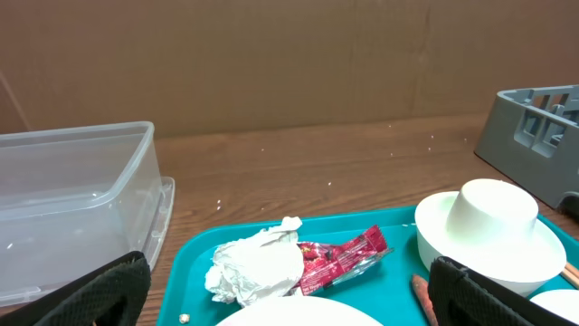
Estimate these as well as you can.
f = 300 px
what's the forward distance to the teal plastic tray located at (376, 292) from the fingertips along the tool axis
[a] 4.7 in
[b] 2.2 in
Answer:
[a]
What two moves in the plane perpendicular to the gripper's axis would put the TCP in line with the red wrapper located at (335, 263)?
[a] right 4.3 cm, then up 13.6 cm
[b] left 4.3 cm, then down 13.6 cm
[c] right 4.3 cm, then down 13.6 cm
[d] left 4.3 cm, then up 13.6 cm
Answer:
[c]
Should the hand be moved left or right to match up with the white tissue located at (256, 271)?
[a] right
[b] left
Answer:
[b]
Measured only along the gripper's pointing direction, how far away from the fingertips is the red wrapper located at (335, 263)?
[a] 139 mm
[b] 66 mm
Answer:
[a]
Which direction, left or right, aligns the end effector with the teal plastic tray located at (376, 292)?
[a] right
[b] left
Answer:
[a]
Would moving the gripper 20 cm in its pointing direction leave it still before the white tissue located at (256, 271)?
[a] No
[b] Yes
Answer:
[a]
